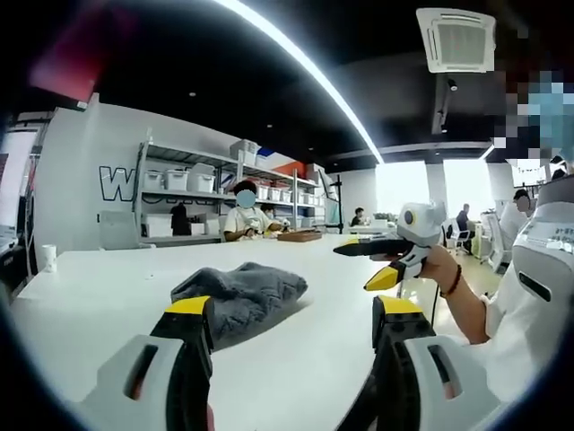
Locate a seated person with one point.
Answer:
[244, 215]

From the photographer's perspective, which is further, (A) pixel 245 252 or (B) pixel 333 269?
(A) pixel 245 252

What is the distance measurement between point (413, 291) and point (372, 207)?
5.224 meters

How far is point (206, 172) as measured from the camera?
2.348 metres

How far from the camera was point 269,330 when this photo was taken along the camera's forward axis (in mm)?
267

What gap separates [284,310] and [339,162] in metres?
5.813

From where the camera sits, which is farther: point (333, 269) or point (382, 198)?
point (382, 198)

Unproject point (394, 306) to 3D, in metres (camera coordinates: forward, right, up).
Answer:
(0.074, 0.051, -0.044)

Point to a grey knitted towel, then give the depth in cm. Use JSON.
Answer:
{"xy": [243, 292], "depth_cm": 32.0}

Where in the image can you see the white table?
[100, 287]

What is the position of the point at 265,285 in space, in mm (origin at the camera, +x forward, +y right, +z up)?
(339, -46, -131)

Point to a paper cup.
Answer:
(47,258)

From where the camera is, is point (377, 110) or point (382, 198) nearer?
point (377, 110)

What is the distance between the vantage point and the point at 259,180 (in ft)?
12.620

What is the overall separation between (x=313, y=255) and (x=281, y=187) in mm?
3433

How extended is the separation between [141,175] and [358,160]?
17.925 ft

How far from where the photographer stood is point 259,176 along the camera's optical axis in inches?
143.59

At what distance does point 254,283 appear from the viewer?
0.352 metres

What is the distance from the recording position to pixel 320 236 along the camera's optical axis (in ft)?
5.624

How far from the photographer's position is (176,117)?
2387mm

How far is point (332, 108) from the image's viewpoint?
304.9cm
